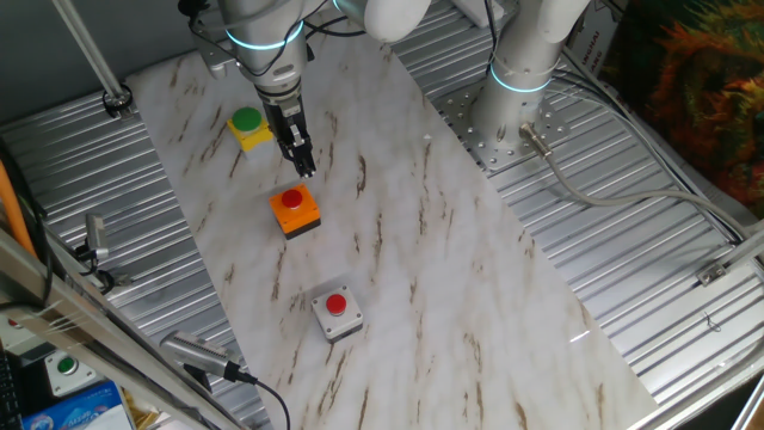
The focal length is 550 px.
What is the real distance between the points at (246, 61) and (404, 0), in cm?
22.8
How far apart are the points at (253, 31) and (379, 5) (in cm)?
16.1
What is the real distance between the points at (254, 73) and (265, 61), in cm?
3.1
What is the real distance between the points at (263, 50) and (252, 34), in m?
0.03
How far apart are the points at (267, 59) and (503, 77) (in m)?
0.54
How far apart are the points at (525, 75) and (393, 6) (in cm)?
50.6
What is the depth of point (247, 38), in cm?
68.1
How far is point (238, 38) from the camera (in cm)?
68.9
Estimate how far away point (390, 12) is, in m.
0.63
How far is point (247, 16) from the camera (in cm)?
64.8
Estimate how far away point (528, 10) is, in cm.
93.6
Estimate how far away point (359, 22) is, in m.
0.66
